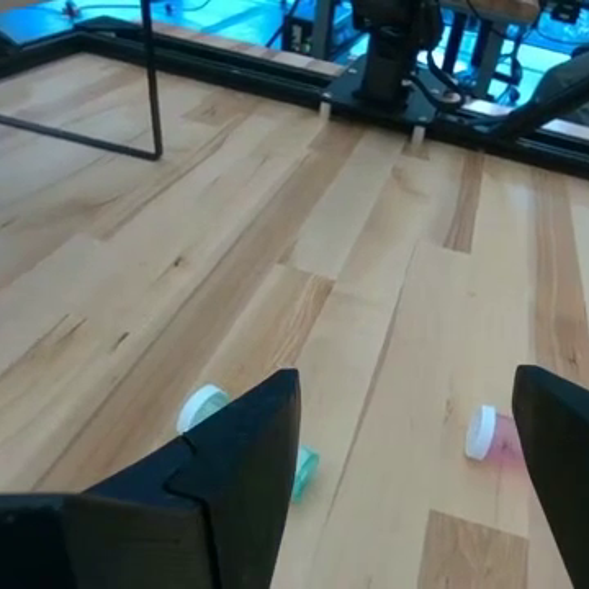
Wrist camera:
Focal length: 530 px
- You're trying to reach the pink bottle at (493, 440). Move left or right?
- The pink bottle at (493, 440) lies to the gripper's right.
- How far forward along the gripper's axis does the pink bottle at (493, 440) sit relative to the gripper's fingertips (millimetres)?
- Ignoring sideways offset, the pink bottle at (493, 440) is ahead of the fingertips along the gripper's pointing direction by 124 mm.
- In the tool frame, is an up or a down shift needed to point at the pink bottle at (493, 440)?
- For pointing at the pink bottle at (493, 440), the required vertical shift in the tool frame is down.
